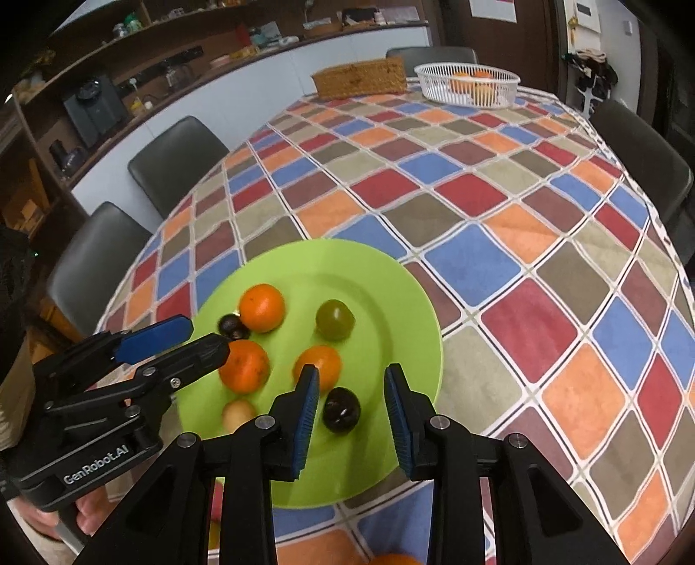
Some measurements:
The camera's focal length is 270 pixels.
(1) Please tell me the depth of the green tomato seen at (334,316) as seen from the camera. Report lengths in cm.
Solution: 18.9 centimetres
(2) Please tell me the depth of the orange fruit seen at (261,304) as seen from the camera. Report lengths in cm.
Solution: 19.7 centimetres
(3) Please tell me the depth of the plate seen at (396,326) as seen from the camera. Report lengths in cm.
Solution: 18.5 centimetres
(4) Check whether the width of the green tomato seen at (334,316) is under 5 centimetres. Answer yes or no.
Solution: Yes
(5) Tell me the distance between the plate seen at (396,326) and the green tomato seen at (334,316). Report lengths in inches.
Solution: 1.8 inches
